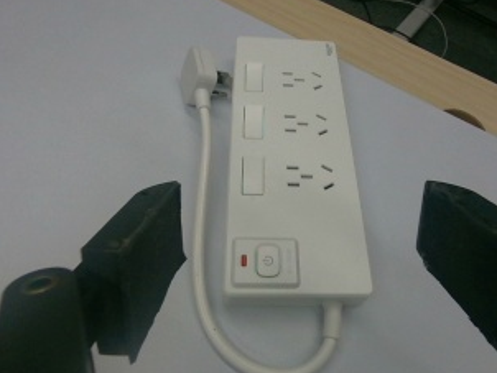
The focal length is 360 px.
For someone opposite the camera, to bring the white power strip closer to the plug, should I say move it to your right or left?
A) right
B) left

A)

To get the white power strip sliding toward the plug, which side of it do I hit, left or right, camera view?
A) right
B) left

A)

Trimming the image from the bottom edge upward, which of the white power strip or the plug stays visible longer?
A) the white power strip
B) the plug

B)

